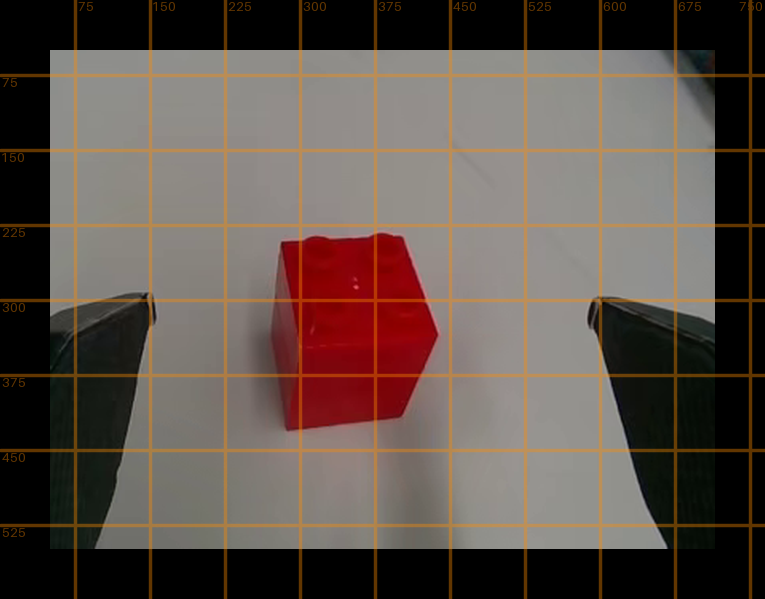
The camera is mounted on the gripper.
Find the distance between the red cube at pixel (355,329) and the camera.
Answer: 13.8 centimeters
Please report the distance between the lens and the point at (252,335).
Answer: 17.7 centimeters
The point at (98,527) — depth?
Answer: 7.7 centimeters
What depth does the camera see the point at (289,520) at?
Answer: 14.9 centimeters
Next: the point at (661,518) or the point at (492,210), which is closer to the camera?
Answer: The point at (661,518)
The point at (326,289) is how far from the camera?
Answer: 14.4 centimeters
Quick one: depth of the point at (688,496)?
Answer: 7.8 centimeters
